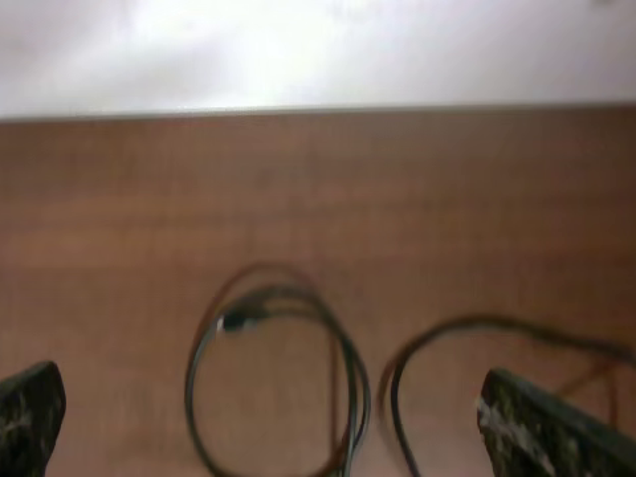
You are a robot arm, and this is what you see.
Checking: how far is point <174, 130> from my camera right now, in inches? 15.8 in
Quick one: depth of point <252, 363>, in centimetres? 35.4 cm
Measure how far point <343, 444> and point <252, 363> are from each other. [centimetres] 9.6 cm
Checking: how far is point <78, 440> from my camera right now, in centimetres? 32.6 cm
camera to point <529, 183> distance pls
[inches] 16.5 in
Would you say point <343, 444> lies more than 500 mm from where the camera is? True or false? false
